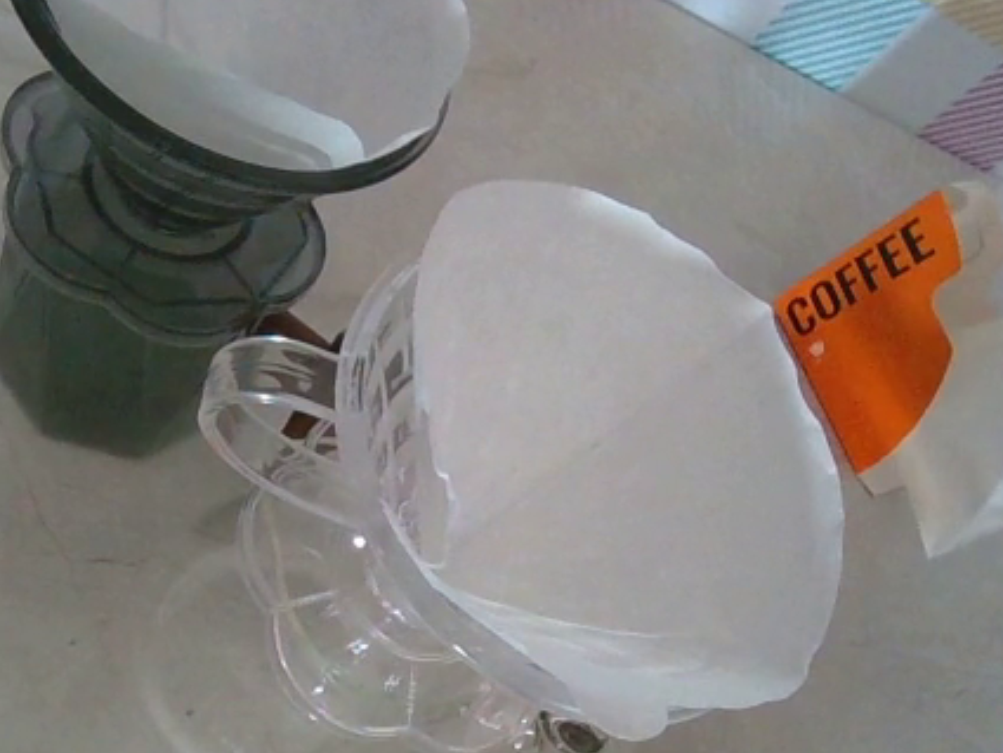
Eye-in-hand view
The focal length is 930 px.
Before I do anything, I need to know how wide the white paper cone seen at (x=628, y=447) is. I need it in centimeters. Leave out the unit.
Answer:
9.7
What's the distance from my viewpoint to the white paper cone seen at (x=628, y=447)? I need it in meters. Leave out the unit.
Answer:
0.189
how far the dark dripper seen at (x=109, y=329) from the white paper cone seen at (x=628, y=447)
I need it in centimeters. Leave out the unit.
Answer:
14.8
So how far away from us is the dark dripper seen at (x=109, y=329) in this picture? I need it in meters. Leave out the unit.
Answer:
0.257
